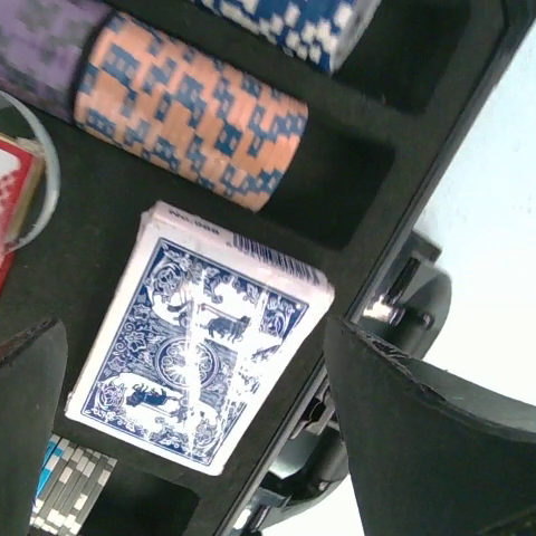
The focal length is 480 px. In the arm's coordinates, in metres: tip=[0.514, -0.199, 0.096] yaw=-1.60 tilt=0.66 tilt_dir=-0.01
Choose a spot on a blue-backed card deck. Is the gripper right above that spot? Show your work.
Blue-backed card deck: at (221, 304)
Where the gripper would land: (195, 306)
Error right in the picture ≈ 0.009 m
Error up in the picture ≈ 0.000 m
Picture right, in the arm's axes = (cos(yaw), sin(yaw)) = (cos(-1.60), sin(-1.60)) = (-0.029, -1.000)
Picture up, in the arm's axes = (-sin(yaw), cos(yaw)) = (1.000, -0.029)
Move = error right * picture right + error up * picture up = 0.009 * (-0.029, -1.000) + 0.000 * (1.000, -0.029) = (0.000, -0.009) m
New position = tip + move = (0.514, -0.199) + (0.000, -0.009) = (0.514, -0.208) m
Length of the move = sqrt(0.000^2 + (-0.009)^2) = 0.009 m
Lined up (within 0.02 m)? 0.009 < 0.02, so yes
